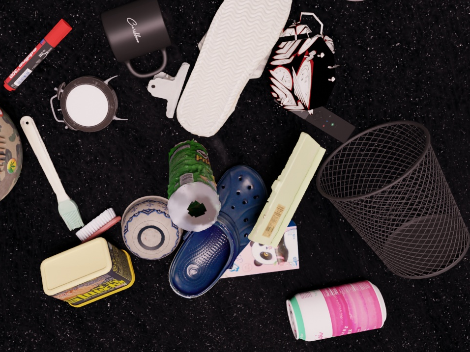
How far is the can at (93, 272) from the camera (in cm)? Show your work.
Endpoints: (43, 289), (129, 255)
Physical size ≈ 16.3 cm
Apparent size = √((129 − 43)² + (289 − 255)²) = 92 px
Focal length ≈ 450 px
Depth = focal length × physical size ÷ apparent size = 450 × 16.3 ÷ 92 = 79.7 cm
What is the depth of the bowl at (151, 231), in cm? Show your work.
Endpoints: (151, 195), (151, 259)
Physical size ≈ 11.5 cm
Apparent size = 259 − 195 = 64 px
Depth = focal length × physical size ÷ apparent size = 450 × 11.5 ÷ 64 = 80.9 cm
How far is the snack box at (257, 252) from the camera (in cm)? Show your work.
Endpoints: (221, 276), (299, 266)
Physical size ≈ 14.6 cm
Apparent size = √((299 − 221)² + (276 − 266)²) = 79 px
Depth = focal length × physical size ÷ apparent size = 450 × 14.6 ÷ 79 = 83.2 cm
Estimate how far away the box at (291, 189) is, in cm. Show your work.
Endpoints: (313, 139), (260, 243)
Physical size ≈ 19.3 cm
Apparent size = √((313 − 260)² + (243 − 139)²) = 117 px
Depth = focal length × physical size ÷ apparent size = 450 × 19.3 ÷ 117 = 74.2 cm
